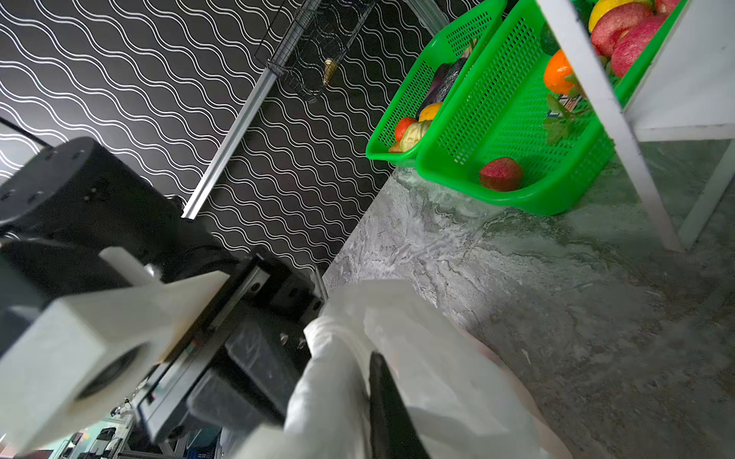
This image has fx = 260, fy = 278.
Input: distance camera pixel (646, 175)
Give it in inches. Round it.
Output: The camera is 7 inches from pixel (646, 175).
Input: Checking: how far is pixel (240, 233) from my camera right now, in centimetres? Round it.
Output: The camera is 72 centimetres from pixel (240, 233).
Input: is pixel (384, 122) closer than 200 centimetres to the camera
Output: Yes
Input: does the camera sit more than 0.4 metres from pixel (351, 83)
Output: Yes
